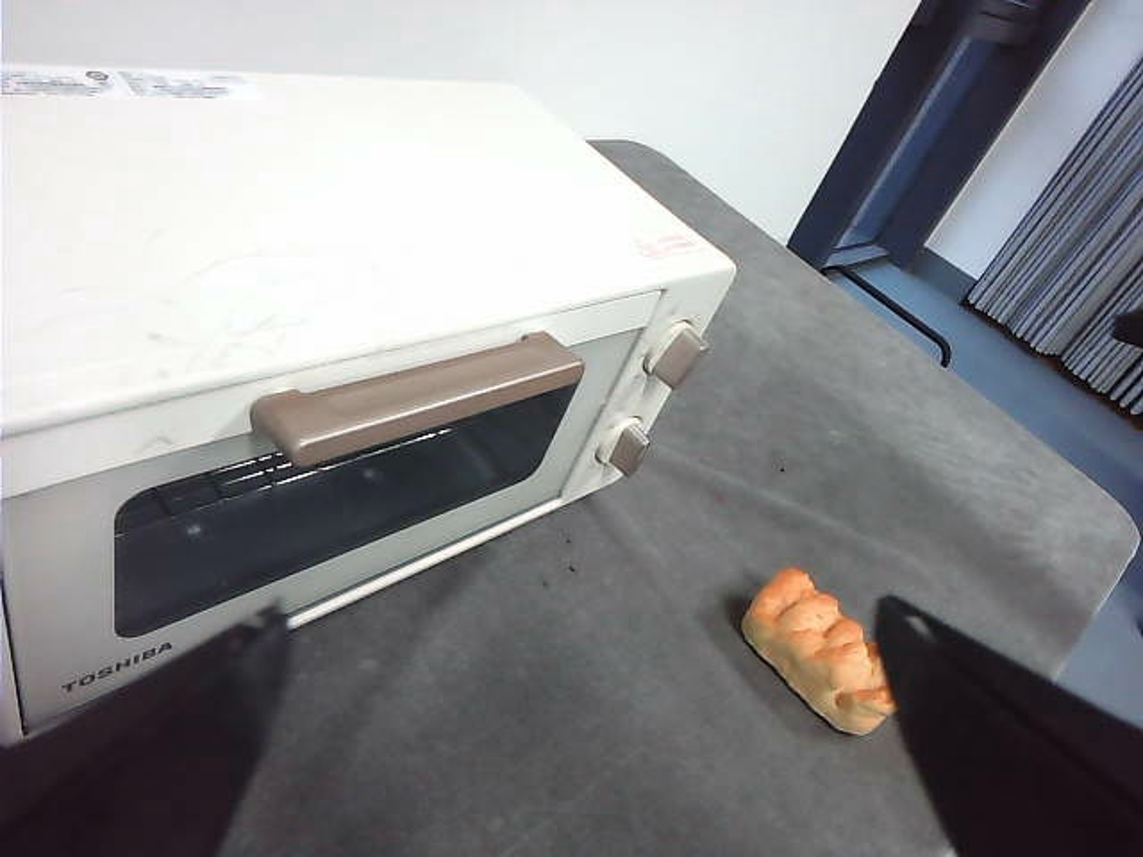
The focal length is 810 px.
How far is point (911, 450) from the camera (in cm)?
78.4
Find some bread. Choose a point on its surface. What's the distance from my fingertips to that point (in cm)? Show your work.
Where the fingertips would meet: at (591, 624), depth ~ 12.3 cm
Bread: at (817, 648), depth ~ 49.2 cm
Forward = object depth - fingertip depth = 49.2 - 12.3 = 36.9 cm
Right of the fingertips ~ 13.9 cm
Down from the fingertips ~ 10.3 cm
Total distance = sqrt(forward**2 + right**2 + down**2) = sqrt(36.9**2 + 13.9**2 + 10.3**2) = 40.8 cm
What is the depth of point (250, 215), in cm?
31.6
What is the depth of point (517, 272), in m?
0.357
